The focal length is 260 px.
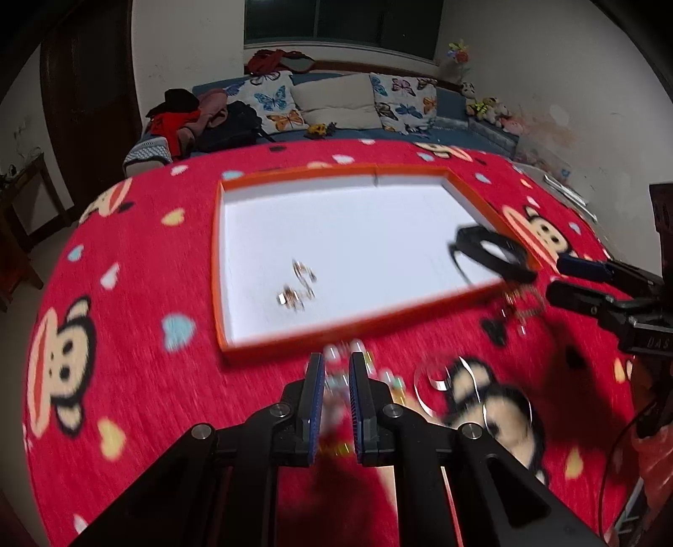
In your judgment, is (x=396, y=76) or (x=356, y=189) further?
(x=396, y=76)

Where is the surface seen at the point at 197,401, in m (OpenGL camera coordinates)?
(-0.089, -0.070, -0.138)

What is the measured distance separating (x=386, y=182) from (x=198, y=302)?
25.4cm

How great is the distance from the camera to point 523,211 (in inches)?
13.21

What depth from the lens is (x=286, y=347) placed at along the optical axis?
0.151 metres

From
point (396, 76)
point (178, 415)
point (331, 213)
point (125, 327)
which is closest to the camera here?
point (178, 415)

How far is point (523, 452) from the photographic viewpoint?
0.125 meters

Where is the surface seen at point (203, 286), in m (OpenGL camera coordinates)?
(-0.110, 0.005, -0.193)

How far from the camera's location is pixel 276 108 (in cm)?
126.1

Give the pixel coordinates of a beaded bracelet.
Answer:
(336, 379)

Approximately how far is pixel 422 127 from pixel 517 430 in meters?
2.044

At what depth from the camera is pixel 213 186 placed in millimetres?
289

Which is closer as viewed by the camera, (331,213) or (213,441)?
(213,441)

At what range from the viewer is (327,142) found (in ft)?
1.302

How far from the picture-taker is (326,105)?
1365mm

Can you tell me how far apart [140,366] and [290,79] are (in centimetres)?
176.4

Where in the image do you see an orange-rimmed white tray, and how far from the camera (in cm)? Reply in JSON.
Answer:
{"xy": [235, 261], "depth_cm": 20.8}

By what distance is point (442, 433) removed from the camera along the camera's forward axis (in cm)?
7.0

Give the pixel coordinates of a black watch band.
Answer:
(490, 253)

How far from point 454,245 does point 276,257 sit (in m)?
0.180
